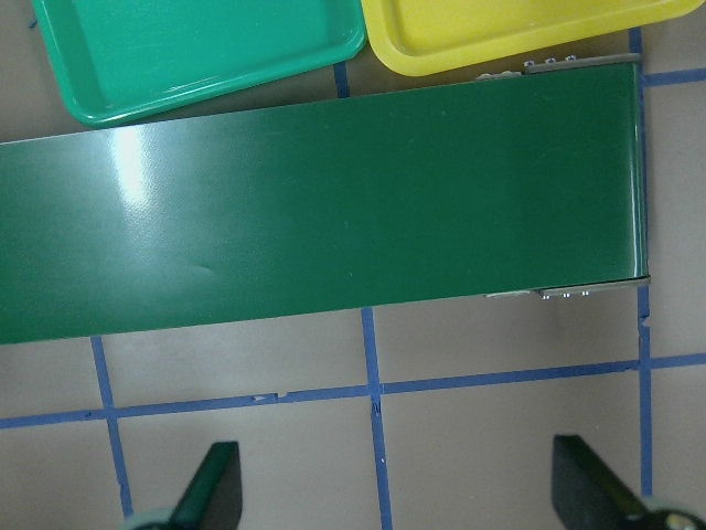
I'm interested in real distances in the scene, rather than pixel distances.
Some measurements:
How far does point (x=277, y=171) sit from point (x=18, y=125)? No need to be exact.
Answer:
0.25 m
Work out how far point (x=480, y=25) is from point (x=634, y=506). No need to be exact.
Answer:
0.39 m
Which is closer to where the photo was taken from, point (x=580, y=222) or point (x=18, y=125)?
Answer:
point (x=580, y=222)
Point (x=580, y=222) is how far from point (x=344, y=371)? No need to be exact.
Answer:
0.23 m
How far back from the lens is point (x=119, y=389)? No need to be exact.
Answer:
0.47 m
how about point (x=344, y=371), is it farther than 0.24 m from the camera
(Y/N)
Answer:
Y
